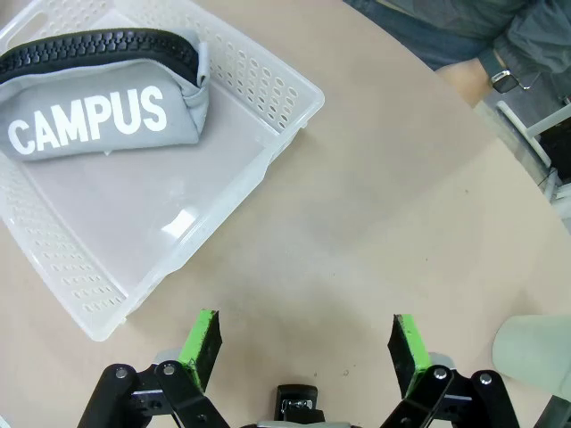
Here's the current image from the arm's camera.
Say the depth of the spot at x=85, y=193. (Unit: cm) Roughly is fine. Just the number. 24
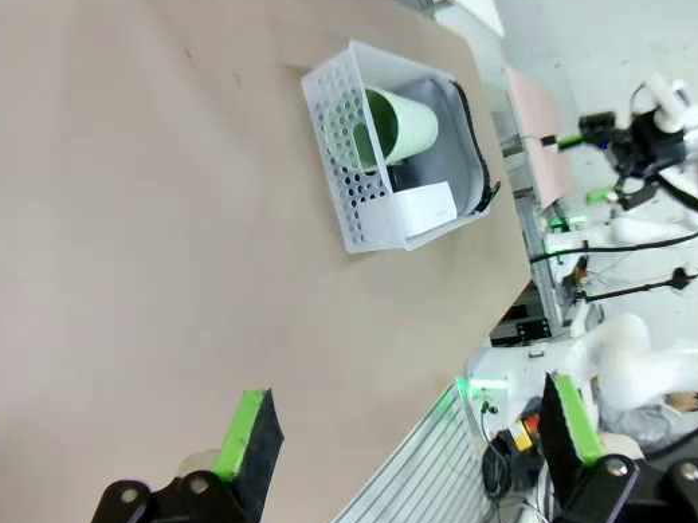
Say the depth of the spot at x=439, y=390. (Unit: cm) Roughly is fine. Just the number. 62
